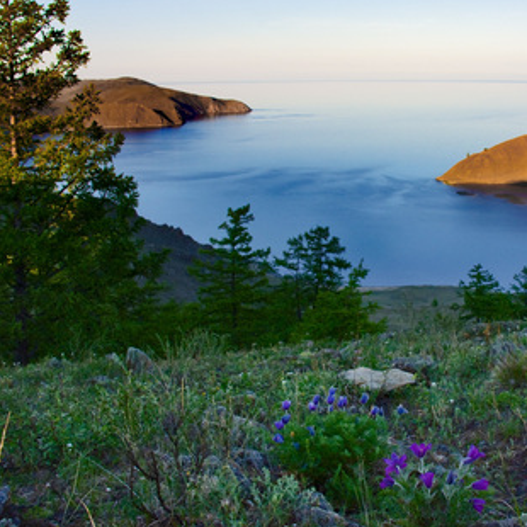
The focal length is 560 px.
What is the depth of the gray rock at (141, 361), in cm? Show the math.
Opposite edges: (125, 362), (153, 362)
True size ≈ 32.4 cm
Size in pixels = 153 - 125 = 28 px
Depth = focal length · true size / size in pixels = 560 · 32.4 / 28 = 648.0 cm
